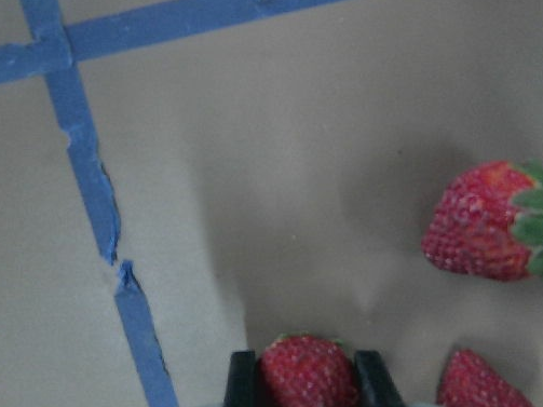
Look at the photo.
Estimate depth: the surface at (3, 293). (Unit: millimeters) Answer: 156 mm.
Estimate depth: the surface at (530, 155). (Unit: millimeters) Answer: 144 mm.
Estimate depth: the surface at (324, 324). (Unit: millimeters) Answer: 159 mm.
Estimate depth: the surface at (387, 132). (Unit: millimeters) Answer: 142 mm.
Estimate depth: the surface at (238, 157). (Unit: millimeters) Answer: 144 mm.
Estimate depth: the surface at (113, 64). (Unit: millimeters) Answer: 137 mm.
